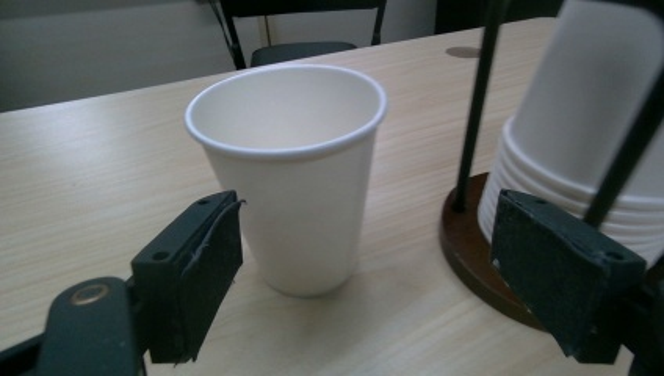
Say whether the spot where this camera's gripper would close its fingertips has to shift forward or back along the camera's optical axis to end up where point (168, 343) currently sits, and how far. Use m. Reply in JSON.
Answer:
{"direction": "back", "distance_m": 0.047}

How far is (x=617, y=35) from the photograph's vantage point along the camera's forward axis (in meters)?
0.10

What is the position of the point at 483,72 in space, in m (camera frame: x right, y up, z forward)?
(0.064, 0.049, 0.144)

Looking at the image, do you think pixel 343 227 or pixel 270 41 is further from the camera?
pixel 270 41

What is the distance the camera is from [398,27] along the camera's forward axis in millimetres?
1646

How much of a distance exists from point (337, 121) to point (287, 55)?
3.634 feet

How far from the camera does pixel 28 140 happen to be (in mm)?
298

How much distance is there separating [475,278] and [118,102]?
0.38 meters

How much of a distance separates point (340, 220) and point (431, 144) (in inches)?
6.39

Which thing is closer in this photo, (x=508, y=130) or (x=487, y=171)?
(x=508, y=130)

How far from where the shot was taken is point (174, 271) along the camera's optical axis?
62mm

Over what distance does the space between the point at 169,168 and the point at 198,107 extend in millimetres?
145

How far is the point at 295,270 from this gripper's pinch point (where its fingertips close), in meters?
0.05

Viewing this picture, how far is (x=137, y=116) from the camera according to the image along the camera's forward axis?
12.90 inches

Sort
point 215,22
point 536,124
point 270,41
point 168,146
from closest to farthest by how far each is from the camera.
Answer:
point 536,124 < point 168,146 < point 215,22 < point 270,41

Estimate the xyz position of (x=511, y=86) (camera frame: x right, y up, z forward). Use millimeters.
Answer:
(186, 105, 351)

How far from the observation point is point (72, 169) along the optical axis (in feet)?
0.85

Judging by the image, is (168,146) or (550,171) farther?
(168,146)

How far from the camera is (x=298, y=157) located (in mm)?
102

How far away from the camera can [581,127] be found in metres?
0.12

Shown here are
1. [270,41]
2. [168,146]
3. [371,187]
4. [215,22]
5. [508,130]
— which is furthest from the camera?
[270,41]

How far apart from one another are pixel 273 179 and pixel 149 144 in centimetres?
22.4

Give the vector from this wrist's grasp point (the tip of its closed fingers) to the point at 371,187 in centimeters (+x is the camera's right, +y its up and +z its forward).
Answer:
(1.7, 0.8, 11.6)

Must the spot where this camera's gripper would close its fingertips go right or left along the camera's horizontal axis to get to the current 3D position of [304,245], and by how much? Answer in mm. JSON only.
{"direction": "left", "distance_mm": 21}

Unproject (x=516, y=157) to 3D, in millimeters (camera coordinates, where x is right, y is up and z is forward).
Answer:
(77, 13, 142)

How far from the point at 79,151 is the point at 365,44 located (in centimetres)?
154.2

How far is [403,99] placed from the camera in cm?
33.6
